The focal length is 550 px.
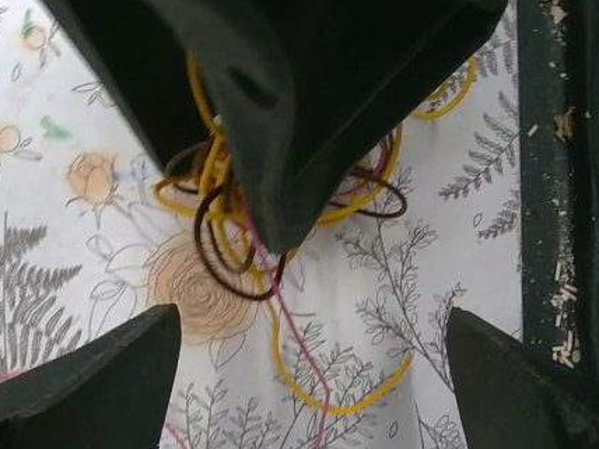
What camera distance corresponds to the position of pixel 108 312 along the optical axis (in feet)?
0.647

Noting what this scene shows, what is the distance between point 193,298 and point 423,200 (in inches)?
3.50

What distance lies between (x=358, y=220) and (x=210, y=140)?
0.208 ft

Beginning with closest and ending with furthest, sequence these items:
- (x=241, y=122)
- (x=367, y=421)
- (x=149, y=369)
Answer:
1. (x=241, y=122)
2. (x=149, y=369)
3. (x=367, y=421)

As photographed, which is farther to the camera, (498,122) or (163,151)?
(498,122)

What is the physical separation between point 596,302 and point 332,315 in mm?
97

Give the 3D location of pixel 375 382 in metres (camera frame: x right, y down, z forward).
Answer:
(0.027, 0.056, 0.189)

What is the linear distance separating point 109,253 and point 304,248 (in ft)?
0.231

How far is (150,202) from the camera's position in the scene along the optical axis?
0.201 m

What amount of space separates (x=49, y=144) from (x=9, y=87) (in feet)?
0.089

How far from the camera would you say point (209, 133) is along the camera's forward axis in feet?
0.528

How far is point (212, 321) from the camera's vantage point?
0.640 ft

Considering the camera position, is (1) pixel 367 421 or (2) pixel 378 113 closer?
(2) pixel 378 113

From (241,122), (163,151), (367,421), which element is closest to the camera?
(241,122)

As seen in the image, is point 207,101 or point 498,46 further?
point 498,46

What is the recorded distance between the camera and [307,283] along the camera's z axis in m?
0.195

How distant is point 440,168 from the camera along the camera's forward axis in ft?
0.644

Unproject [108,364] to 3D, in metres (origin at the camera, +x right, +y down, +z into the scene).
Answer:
(-0.035, 0.026, 0.100)

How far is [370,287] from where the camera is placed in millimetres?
193

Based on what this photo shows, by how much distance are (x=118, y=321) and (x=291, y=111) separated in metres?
0.139

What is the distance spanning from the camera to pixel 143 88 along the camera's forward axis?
132 millimetres

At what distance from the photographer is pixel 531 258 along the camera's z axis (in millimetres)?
201

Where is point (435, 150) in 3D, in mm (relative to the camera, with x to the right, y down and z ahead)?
(49, -26, 197)
